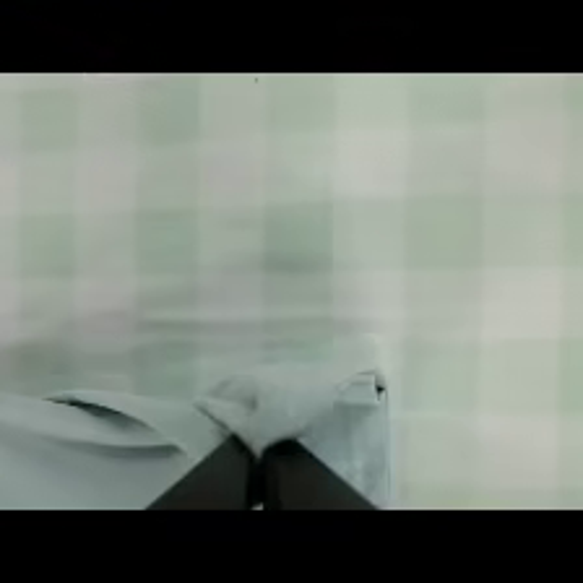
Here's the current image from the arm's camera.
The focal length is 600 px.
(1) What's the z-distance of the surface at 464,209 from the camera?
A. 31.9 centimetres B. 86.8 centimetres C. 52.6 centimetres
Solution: A. 31.9 centimetres
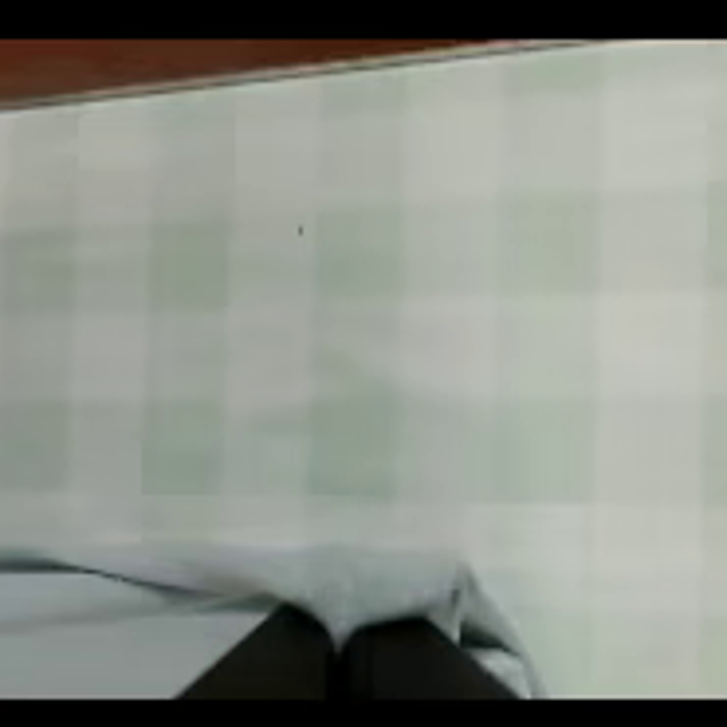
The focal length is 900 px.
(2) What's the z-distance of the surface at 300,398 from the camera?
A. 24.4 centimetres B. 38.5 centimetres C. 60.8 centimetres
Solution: B. 38.5 centimetres
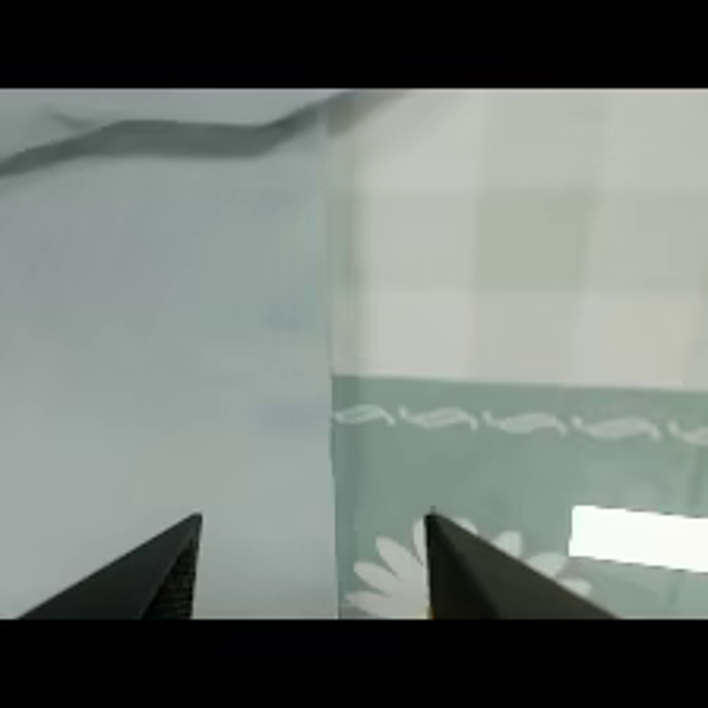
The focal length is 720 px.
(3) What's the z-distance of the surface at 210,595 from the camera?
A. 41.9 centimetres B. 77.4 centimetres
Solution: A. 41.9 centimetres
